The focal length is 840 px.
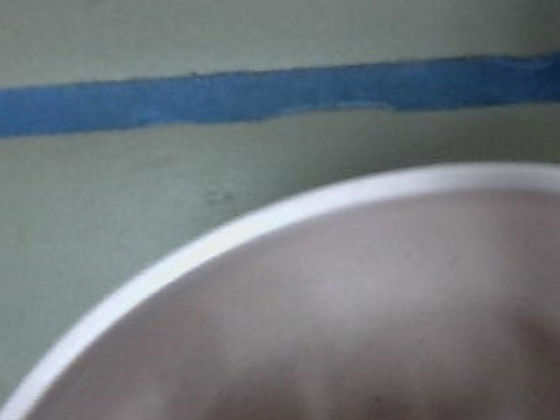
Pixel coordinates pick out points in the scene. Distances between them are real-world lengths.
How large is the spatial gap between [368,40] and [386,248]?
40 millimetres

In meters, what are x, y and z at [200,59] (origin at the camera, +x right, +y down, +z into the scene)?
(-0.015, -0.029, 0.167)

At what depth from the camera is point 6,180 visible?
0.576ft

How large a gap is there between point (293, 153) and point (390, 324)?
0.126ft

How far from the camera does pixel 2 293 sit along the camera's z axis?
0.586ft

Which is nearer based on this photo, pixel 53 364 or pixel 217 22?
pixel 53 364

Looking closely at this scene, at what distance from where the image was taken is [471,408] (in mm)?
163

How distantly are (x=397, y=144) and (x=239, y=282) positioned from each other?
0.136ft

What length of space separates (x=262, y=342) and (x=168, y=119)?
4.8 centimetres

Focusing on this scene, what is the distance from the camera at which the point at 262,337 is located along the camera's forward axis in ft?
0.516

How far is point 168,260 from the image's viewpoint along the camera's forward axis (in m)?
0.146

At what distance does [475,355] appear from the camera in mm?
161

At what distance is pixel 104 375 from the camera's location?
0.144 meters

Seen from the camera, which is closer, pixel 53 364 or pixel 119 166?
pixel 53 364

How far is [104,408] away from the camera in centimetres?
14.7

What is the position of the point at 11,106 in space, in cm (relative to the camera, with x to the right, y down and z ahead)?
(-5.2, -2.0, 17.4)

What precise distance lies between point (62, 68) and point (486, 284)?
9.2 centimetres

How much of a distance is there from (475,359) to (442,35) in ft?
0.207

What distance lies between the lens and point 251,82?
166 millimetres

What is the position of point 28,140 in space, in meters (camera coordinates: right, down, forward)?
(-0.049, -0.013, 0.174)
